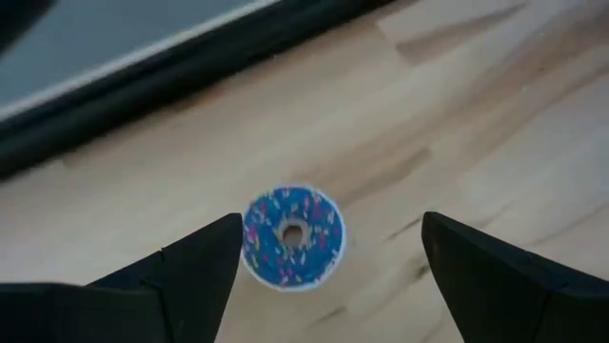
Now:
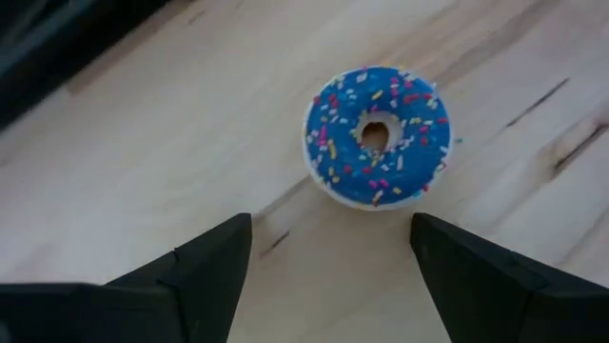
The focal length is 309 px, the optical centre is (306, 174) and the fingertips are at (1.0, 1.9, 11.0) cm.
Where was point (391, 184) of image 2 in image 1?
[294, 273]
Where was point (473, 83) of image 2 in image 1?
[367, 204]
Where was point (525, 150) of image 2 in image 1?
[400, 257]
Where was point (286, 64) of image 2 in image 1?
[238, 173]
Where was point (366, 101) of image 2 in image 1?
[287, 211]
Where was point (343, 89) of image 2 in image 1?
[272, 200]
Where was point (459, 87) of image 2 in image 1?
[355, 207]
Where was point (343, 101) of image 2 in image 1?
[270, 209]
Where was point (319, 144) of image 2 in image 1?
[248, 237]
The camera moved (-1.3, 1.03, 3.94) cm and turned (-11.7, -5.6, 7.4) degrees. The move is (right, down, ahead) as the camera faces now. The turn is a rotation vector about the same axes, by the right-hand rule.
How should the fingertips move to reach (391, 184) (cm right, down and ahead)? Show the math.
Same point in image 1: (294, 273)
Lens distortion: small
Corrected for the turn = (294, 273) rotated by (11.7, 5.6, -7.4) degrees = (332, 206)
Parallax in x = 332 - 391 = -59 px
Pixels from centre = 332 - 306 = 26 px
Depth = (focal length × move right - pixels from centre × move ahead) / parallax = (309 × (-1.3) - 26 × 3.94) / (-59) = (-401.7 - 102.44) / (-59) = -504.14 / (-59) = 8.5 cm
Right of the camera = (x - centre x) × depth / focal length = (391 - 306) × 8.5 / 309 = 2.3 cm
Down from the camera = (y - centre y) × depth / focal length = (184 - 174) × 8.5 / 309 = 0.3 cm
From the fingertips = (right, down, depth) - fingertips = (2.3, 0.3, 8.5) - (1.0, 1.9, 11.0) = (1.3, -1.6, -2.5) cm
Between the fingers? no
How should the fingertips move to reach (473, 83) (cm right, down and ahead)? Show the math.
Same point in image 1: (367, 204)
Lens distortion: small
Corrected for the turn = (367, 204) rotated by (11.7, 5.6, -7.4) degrees = (399, 130)
Parallax in x = 399 - 473 = -74 px
Pixels from centre = 399 - 306 = 93 px
Depth = (focal length × move right - pixels from centre × move ahead) / parallax = (309 × (-1.3) - 93 × 3.94) / (-74) = (-401.7 - 366.42) / (-74) = -768.12 / (-74) = 10.4 cm
Right of the camera = (x - centre x) × depth / focal length = (473 - 306) × 10.4 / 309 = 5.6 cm
Down from the camera = (y - centre y) × depth / focal length = (83 - 174) × 10.4 / 309 = -3.1 cm
From the fingertips = (right, down, depth) - fingertips = (5.6, -3.1, 10.4) - (1.0, 1.9, 11.0) = (4.6, -5.0, -0.6) cm
Between the fingers? no
